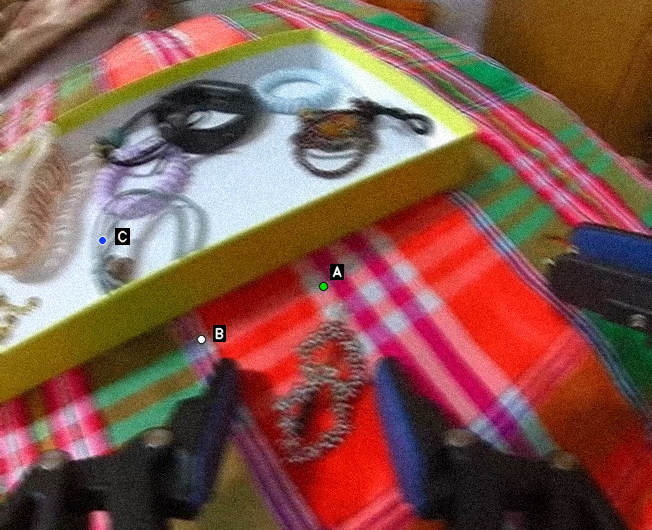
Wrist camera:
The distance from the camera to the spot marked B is 130 mm.
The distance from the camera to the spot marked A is 144 mm.
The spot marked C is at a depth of 139 mm.
